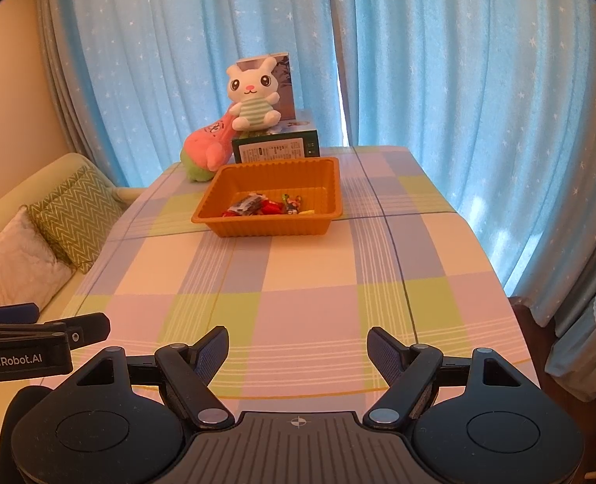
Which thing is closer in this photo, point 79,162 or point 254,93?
point 254,93

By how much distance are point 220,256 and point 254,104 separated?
36.8 cm

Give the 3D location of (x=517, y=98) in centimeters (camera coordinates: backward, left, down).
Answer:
(-64.0, -68.0, -46.6)

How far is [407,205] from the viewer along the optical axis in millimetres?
581

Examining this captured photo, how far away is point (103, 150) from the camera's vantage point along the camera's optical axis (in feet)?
4.199

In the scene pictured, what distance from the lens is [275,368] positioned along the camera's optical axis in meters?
0.338

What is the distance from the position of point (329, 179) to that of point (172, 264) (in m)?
0.371

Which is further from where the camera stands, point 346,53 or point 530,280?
point 530,280

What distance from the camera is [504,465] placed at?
0.104 ft

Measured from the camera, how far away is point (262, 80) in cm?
60.5

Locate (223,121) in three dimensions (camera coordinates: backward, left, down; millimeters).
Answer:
(-749, 204, -336)

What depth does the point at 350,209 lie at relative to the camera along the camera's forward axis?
1.936ft

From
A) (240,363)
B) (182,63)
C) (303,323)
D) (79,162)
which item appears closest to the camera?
(240,363)

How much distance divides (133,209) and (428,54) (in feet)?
3.141

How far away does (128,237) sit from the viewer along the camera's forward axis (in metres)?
0.604

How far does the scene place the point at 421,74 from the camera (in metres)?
0.718

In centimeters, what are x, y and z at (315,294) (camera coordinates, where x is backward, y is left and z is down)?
(-42.7, -2.6, 7.8)

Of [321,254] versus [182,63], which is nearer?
[321,254]

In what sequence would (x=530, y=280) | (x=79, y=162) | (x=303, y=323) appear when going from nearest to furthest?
(x=303, y=323) → (x=530, y=280) → (x=79, y=162)

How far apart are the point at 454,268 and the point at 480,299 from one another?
0.072 meters

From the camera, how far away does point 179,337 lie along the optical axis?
385mm

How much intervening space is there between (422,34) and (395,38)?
8.8 centimetres

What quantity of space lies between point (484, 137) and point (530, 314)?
95.8cm
